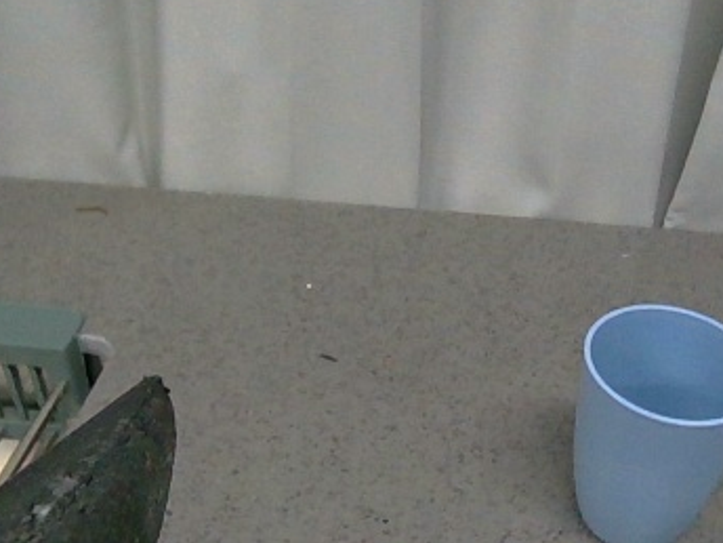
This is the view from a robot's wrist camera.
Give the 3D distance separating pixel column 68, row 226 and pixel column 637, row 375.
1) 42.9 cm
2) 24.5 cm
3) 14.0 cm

1) 42.9 cm

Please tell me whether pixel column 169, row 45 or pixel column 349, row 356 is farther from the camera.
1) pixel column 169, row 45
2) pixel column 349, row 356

1) pixel column 169, row 45

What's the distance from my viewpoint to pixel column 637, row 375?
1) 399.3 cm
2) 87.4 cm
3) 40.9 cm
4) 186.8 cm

3) 40.9 cm

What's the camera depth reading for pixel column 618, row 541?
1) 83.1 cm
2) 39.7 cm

2) 39.7 cm

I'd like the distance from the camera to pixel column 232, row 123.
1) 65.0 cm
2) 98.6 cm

1) 65.0 cm

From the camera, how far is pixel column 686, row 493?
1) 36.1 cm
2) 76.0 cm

1) 36.1 cm

